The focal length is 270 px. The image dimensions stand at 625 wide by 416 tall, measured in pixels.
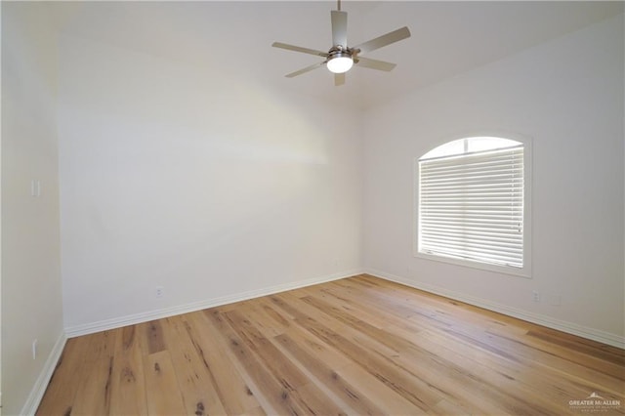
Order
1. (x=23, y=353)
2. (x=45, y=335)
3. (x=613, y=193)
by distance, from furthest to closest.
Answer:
1. (x=613, y=193)
2. (x=45, y=335)
3. (x=23, y=353)

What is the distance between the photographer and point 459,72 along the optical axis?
3.71 m

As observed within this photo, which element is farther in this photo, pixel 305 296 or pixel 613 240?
pixel 305 296

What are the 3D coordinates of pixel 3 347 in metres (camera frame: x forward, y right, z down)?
(1.51, -1.72, 0.77)

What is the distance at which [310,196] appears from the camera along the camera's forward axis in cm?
461

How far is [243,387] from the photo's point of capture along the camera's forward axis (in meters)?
2.07

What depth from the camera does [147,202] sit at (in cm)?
325

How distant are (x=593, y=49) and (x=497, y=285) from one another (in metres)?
2.70

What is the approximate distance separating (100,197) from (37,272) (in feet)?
3.58

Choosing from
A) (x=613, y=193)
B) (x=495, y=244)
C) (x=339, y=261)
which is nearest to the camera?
(x=613, y=193)

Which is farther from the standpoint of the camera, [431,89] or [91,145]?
[431,89]

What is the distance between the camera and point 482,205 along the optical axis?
362 centimetres

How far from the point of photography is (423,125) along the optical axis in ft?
13.9

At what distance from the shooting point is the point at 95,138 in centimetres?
295

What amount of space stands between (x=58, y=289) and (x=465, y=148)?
5.04 m

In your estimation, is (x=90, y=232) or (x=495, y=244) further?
(x=495, y=244)

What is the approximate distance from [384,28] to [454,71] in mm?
1180

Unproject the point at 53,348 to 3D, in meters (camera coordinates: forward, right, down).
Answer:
(2.38, -2.27, 1.23)

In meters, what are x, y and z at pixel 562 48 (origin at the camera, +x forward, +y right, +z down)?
(2.88, 2.65, -1.69)

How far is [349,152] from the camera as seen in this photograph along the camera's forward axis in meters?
5.10

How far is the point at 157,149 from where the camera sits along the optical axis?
329 cm

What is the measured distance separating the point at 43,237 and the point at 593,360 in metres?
4.82

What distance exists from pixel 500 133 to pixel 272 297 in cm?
373
